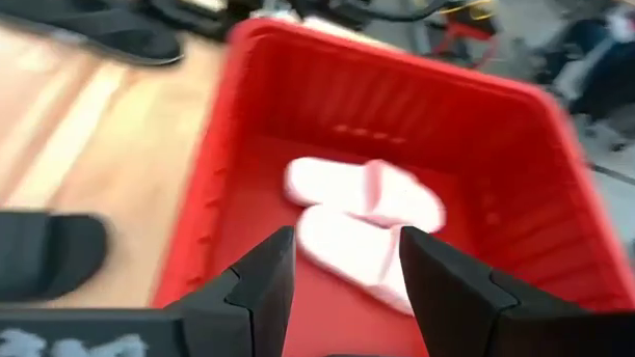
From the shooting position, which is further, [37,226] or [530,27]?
[530,27]

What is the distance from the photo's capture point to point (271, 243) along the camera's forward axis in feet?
0.299

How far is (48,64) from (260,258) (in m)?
0.610

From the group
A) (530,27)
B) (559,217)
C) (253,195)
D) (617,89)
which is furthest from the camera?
(530,27)

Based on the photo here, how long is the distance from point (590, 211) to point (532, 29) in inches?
144.97

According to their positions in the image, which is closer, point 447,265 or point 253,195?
point 447,265

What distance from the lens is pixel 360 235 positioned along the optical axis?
48.7 cm

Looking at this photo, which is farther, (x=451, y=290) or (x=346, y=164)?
(x=346, y=164)

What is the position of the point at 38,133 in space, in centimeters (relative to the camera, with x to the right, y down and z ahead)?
(-37.6, -6.1, 45.0)

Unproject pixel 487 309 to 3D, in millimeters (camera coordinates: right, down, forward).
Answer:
(31, 24, 61)

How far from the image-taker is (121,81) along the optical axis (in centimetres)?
53.4

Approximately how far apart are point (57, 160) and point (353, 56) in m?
0.410

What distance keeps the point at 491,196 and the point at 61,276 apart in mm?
581

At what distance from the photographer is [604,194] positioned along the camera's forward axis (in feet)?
7.591

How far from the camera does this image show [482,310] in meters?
0.063

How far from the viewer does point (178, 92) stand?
0.561 m

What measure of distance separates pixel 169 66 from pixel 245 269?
1.967 ft

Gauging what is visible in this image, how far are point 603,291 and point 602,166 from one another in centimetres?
279.7

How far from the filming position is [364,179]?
53.9 centimetres

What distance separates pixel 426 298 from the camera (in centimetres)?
8.6

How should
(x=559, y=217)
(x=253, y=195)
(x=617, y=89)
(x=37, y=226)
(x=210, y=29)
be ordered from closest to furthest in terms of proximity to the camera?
(x=37, y=226), (x=559, y=217), (x=253, y=195), (x=210, y=29), (x=617, y=89)

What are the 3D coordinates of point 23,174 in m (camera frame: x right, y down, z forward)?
(-0.369, -0.005, 0.418)

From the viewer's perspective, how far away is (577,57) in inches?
91.71
